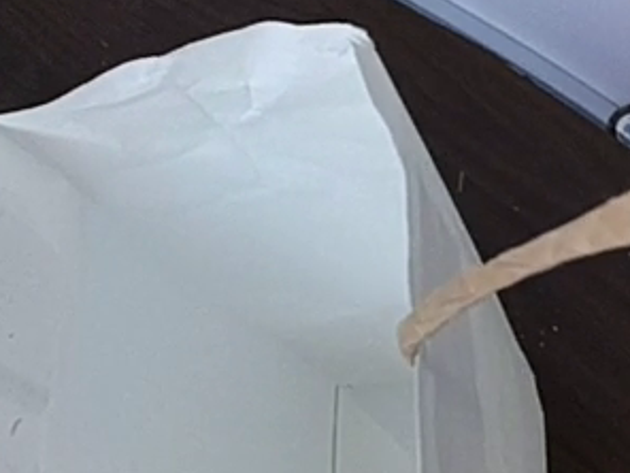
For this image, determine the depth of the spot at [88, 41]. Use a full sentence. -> The distance between the camera and the spot at [88, 41] comes out to 23.0 inches.
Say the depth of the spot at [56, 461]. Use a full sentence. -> In this image, the depth of the spot at [56, 461] is roughly 8.7 inches.
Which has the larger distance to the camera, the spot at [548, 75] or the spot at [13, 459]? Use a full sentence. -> Measured from the camera, the farther of the spot at [548, 75] and the spot at [13, 459] is the spot at [548, 75].
